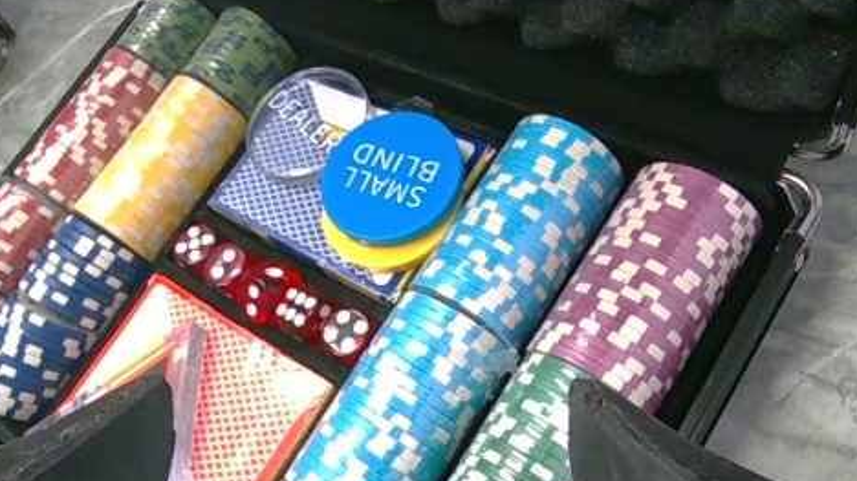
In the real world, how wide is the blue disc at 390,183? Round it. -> 5 centimeters.
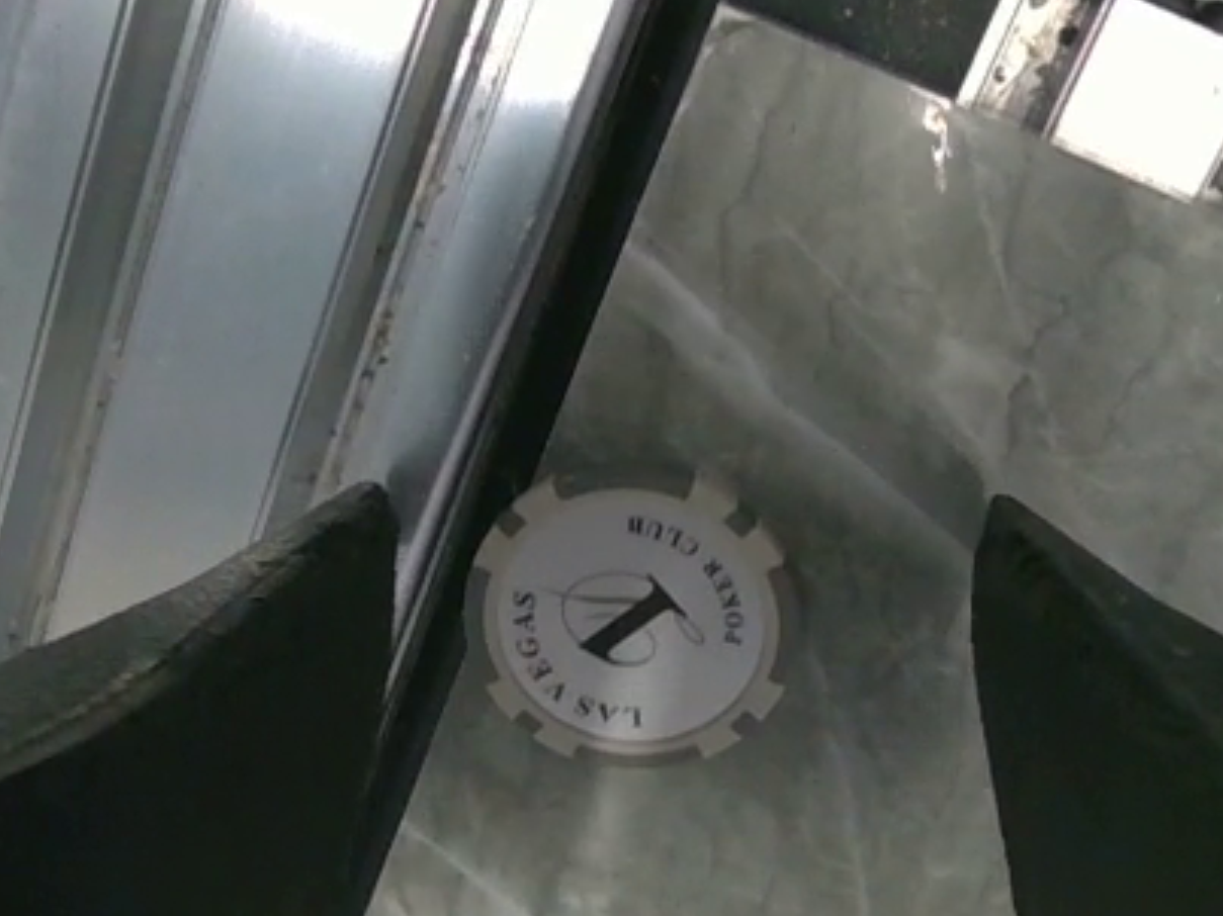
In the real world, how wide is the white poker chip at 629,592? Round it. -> 4 centimeters.
